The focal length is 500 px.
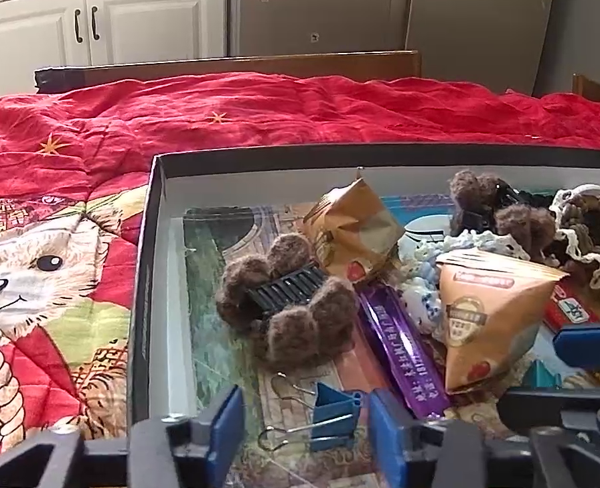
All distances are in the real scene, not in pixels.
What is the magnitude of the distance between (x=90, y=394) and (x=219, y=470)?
3.96 inches

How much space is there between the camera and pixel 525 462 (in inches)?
3.35

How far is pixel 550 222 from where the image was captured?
0.217 metres

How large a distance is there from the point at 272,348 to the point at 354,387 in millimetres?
40

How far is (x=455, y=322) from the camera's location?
175mm

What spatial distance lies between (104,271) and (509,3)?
1.396m

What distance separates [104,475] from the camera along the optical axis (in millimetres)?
87

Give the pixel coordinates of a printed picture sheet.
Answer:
(211, 277)

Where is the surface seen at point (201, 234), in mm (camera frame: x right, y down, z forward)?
(-51, -5, 254)

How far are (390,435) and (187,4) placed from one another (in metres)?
1.590

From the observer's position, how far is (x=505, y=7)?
122.4cm

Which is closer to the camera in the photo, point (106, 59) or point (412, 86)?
point (412, 86)

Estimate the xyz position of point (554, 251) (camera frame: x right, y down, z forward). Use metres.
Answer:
(0.131, 0.002, 0.234)

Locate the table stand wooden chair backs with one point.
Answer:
(250, 66)

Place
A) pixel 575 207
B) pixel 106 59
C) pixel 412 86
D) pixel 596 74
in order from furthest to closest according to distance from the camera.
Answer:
pixel 106 59
pixel 596 74
pixel 412 86
pixel 575 207

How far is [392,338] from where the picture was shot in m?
0.189

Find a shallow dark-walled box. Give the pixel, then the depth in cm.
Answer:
[146, 253], 19.8 cm

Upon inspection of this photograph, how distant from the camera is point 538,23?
1267mm

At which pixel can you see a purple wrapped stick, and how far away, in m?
(400, 350), 0.183 m

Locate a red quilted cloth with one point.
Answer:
(2, 153)

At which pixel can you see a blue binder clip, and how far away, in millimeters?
(333, 417), 152 millimeters

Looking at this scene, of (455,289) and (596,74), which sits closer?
(455,289)

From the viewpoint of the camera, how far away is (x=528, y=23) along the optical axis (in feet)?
4.136
